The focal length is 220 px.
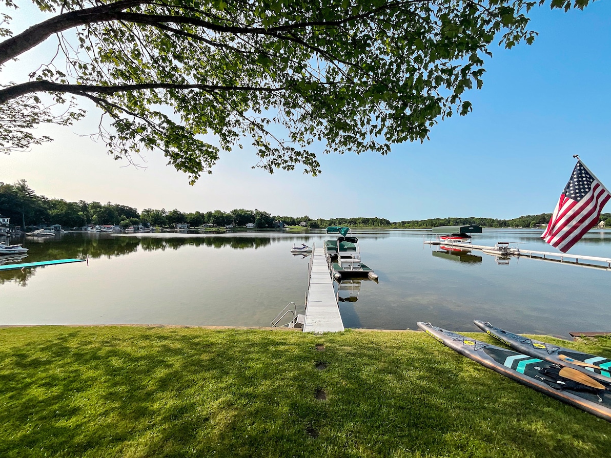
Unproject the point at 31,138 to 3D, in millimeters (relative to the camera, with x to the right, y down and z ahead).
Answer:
(-10375, -3408, 8432)

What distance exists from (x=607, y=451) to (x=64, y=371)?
24.8 feet

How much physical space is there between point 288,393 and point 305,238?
203 ft

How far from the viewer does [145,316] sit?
1012cm

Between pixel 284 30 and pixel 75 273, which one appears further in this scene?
pixel 75 273

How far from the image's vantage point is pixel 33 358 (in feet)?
13.8

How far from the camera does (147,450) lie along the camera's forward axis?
2.35 m

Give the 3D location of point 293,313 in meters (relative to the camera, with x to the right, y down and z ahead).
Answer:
(-0.48, 3.56, 9.28)

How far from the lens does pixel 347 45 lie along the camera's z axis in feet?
12.2

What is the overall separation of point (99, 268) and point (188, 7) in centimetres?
2523

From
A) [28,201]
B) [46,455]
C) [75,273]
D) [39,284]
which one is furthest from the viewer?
[28,201]

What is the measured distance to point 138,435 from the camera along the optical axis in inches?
99.5

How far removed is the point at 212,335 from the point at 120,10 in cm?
712

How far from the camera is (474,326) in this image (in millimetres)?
9122

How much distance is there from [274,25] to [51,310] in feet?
51.1

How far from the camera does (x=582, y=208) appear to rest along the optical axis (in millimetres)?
5534

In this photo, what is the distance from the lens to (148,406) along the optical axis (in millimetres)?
2968

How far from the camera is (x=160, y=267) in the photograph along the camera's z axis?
21730mm

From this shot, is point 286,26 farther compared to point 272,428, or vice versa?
point 286,26

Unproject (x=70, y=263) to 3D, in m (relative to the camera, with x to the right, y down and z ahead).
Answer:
(-23.39, 3.45, 22.19)

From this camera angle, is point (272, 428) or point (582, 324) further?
point (582, 324)

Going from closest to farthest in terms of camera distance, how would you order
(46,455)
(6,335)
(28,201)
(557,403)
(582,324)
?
1. (46,455)
2. (557,403)
3. (6,335)
4. (582,324)
5. (28,201)

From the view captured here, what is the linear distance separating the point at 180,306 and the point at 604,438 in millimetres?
13422
